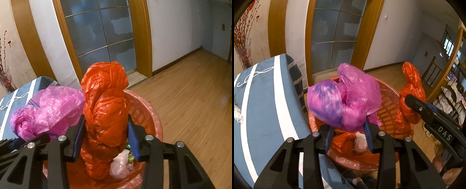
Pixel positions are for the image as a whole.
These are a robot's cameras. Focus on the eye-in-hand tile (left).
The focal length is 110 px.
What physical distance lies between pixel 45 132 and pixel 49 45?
87.7cm

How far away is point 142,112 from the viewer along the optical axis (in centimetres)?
24.6

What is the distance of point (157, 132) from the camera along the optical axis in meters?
0.18

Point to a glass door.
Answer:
(99,33)

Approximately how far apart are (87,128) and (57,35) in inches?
36.16

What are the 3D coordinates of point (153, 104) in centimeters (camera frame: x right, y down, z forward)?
(44.2, 11.3, 120.4)

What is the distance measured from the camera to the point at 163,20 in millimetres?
1213

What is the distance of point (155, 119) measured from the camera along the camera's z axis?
0.20m

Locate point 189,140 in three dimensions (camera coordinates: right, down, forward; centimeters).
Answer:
(69.3, 42.6, 77.5)

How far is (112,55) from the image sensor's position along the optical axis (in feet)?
4.67

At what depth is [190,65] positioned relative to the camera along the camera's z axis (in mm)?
1744

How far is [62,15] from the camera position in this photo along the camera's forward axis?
627 mm

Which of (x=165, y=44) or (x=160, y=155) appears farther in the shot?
(x=165, y=44)

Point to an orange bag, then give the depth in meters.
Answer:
(106, 113), 0.099 meters

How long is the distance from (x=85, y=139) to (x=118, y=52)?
1.49 metres

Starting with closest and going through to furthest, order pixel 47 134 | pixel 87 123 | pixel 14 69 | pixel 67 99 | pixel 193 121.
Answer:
pixel 87 123, pixel 47 134, pixel 67 99, pixel 14 69, pixel 193 121

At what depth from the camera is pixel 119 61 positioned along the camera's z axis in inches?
60.59

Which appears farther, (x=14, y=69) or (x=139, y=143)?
(x=14, y=69)

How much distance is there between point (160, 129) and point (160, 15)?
5.288 feet
